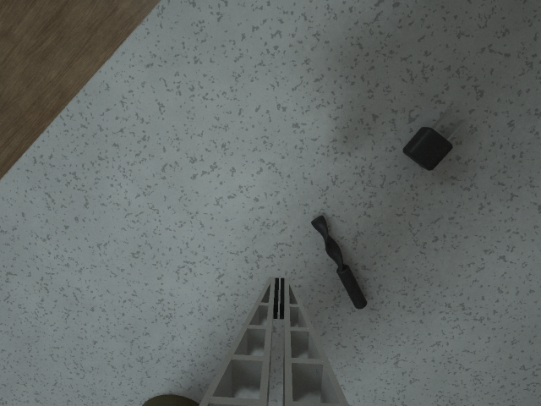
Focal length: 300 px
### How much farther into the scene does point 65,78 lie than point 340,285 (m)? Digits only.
0.72

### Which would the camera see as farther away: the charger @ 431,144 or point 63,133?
point 63,133

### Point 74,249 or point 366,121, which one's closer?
point 366,121

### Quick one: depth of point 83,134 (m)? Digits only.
0.25

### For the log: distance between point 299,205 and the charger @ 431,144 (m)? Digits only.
0.11

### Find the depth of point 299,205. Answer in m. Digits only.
0.26

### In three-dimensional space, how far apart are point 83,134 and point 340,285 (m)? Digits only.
0.26

